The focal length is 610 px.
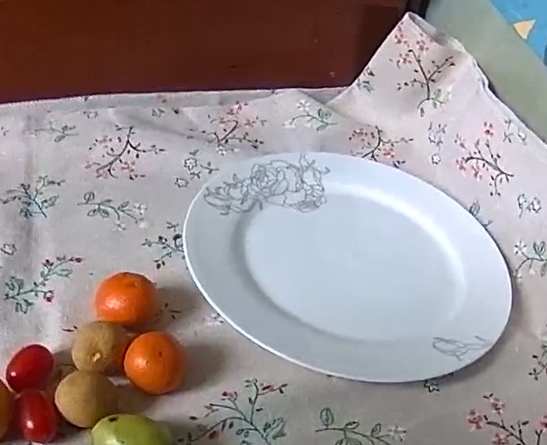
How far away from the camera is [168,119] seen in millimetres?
486

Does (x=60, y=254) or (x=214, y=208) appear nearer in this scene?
(x=60, y=254)

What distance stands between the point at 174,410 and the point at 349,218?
0.192 metres

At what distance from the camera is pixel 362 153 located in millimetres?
489

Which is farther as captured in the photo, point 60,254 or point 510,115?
point 510,115

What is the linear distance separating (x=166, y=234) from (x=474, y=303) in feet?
0.643

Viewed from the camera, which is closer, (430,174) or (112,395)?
(112,395)

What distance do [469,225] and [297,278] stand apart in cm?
13.8

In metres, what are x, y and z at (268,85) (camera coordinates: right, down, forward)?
(-0.004, -0.118, 0.518)

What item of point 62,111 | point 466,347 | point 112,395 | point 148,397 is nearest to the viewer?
point 112,395

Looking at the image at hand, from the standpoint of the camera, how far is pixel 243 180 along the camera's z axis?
41.9 centimetres

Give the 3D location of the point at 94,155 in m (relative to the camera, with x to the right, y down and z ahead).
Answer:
(-0.129, -0.051, 0.434)

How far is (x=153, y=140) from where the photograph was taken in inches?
17.53

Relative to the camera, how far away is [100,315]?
0.311 meters

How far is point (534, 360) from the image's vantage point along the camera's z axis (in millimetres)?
342

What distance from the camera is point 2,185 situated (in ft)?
1.307

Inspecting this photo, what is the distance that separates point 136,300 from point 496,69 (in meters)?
0.304

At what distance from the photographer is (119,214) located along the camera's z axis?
1.285 ft

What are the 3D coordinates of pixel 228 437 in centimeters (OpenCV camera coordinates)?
(-2.1, 10.2, 27.7)

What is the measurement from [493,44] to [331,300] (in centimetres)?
23.3

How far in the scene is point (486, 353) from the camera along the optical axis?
342 mm

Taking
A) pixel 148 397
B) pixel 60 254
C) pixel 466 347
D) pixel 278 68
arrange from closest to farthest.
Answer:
pixel 148 397
pixel 466 347
pixel 60 254
pixel 278 68

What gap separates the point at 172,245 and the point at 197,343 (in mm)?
79
